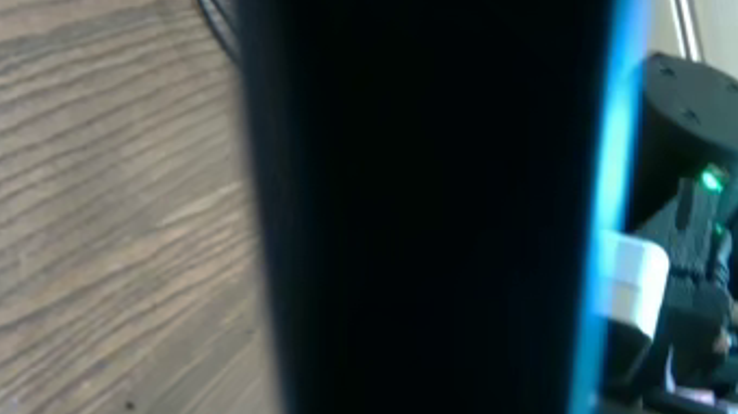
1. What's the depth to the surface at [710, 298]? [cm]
16.6 cm
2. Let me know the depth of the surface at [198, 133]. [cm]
43.5 cm
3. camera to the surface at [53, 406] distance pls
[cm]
27.1 cm
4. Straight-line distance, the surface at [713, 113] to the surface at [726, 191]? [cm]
3.1 cm
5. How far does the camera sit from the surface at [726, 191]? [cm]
21.4 cm
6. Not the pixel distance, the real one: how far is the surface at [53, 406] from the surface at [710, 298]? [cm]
23.2 cm
